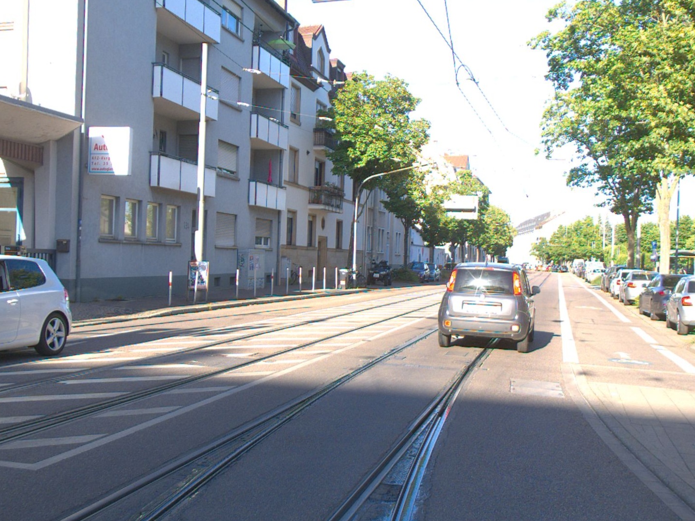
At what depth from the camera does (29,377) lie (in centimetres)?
922

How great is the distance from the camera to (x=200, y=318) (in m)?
19.9

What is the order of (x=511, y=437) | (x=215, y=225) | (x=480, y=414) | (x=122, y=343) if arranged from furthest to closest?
(x=215, y=225), (x=122, y=343), (x=480, y=414), (x=511, y=437)

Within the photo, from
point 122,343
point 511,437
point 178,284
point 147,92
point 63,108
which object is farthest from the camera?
point 178,284

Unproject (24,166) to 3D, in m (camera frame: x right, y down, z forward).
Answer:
(-9.35, -2.59, 22.51)

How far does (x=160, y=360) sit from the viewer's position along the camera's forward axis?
11222 mm

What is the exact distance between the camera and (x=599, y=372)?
1179cm

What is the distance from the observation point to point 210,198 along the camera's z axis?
30855 millimetres

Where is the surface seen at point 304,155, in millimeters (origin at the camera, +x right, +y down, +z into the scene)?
(-2315, -5347, 42125)

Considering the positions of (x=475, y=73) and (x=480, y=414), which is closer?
(x=480, y=414)

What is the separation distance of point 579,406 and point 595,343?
833cm

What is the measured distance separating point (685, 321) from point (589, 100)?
567 inches

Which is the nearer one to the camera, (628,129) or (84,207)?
(84,207)

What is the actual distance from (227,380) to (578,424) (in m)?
4.12

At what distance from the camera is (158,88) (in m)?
26.2

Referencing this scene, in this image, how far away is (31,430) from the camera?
262 inches

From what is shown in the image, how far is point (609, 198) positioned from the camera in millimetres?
43811

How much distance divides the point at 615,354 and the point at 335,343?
5.10 metres

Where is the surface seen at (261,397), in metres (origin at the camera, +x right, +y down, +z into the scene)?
(-0.94, 1.41, 8.55)

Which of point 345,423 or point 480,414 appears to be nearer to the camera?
point 345,423

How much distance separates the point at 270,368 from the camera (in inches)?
420

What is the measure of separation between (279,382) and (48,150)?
15.2m

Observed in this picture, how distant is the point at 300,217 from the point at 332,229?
6453 mm
